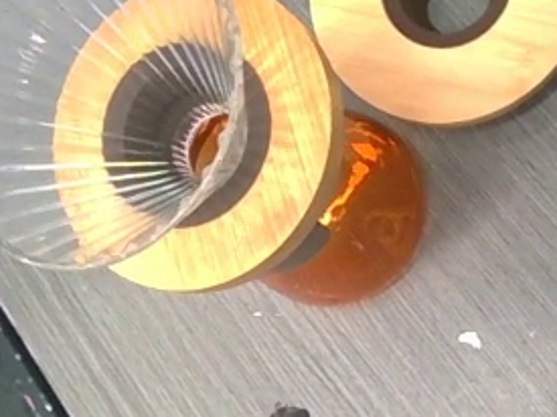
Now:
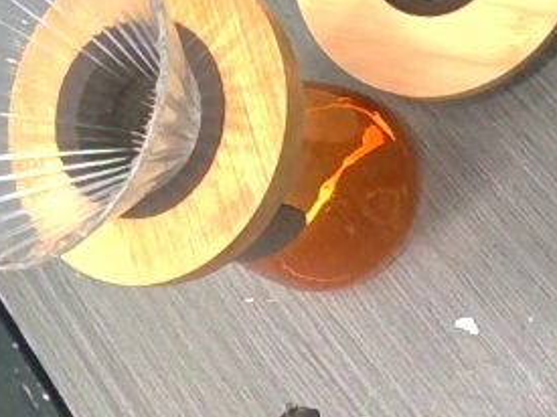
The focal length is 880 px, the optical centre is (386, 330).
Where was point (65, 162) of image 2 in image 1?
[112, 173]
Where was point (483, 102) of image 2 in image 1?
[488, 129]
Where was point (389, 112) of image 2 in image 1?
[398, 137]
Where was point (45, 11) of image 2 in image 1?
[100, 28]
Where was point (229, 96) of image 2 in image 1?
[275, 114]
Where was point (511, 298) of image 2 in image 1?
[513, 314]
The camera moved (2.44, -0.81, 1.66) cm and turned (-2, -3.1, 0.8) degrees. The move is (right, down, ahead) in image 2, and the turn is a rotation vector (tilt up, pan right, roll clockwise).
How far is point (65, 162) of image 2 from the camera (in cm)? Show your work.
In image 1: (112, 173)
Lens distortion: small
Without the rotation = (112, 173) rotated by (2, 3.1, -0.8) degrees = (159, 147)
Shift in x = 159 − 65 = 94 px
Pixels from centre = 159 − 386 = -227 px
Depth = (focal length × move right − pixels from centre × move ahead) ÷ shift = (880 × 2.44 − (-227) × 1.66) ÷ 94 = (2147.2 − (-376.82)) ÷ 94 = 2524.02 ÷ 94 = 26.9 cm
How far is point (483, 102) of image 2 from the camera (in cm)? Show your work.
In image 1: (488, 129)
Lens distortion: small
Without the rotation = (488, 129) rotated by (2, 3.1, -0.8) degrees = (535, 93)
Shift in x = 535 − 483 = 52 px
Pixels from centre = 535 − 386 = 149 px
Depth = (focal length × move right − pixels from centre × move ahead) ÷ shift = (880 × 2.44 − 149 × 1.66) ÷ 52 = (2147.2 − 247.34) ÷ 52 = 1899.86 ÷ 52 = 36.5 cm
